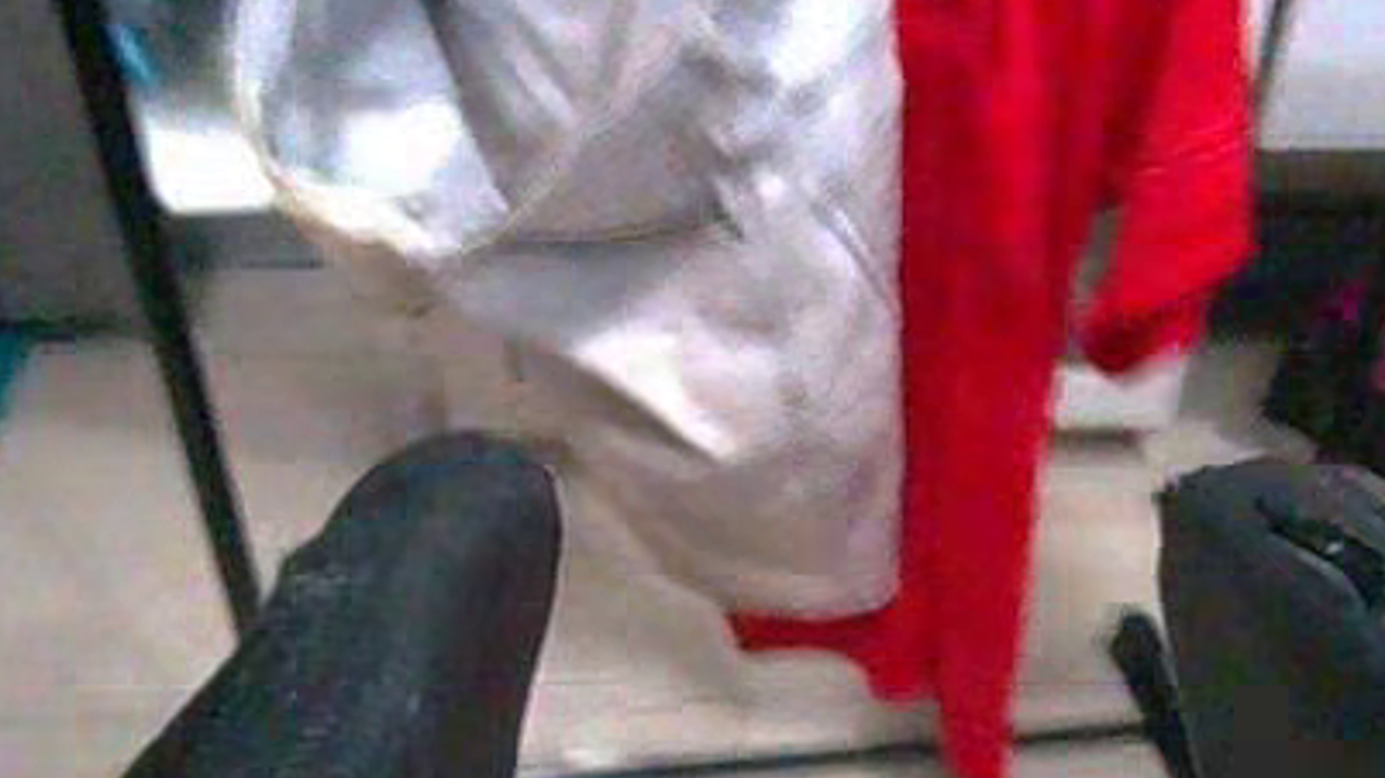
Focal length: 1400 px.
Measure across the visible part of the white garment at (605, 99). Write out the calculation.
Real size ≈ 27.4 cm
Opposite edges: (243, 103), (897, 97)
Size in pixels = √((897 - 243)² + (103 - 97)²) = 654 px
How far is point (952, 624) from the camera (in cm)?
78.8
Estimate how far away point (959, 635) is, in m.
0.79
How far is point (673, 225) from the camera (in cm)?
61.0
